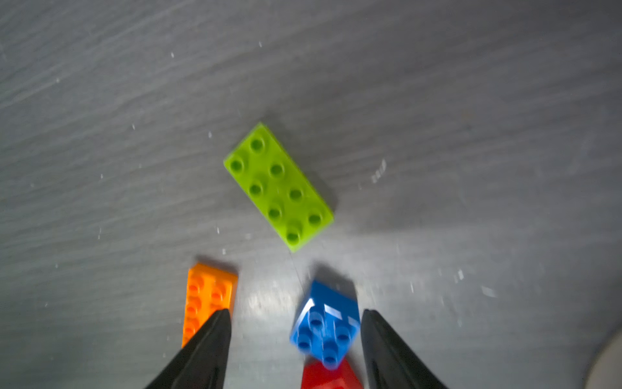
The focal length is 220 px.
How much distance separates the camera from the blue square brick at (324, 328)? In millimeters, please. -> 121 millimeters
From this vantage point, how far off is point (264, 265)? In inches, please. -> 6 inches
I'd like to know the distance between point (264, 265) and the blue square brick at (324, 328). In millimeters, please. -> 51 millimeters
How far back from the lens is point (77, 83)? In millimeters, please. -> 145 millimeters
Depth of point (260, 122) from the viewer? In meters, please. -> 0.13 meters
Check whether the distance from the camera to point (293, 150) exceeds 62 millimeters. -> yes
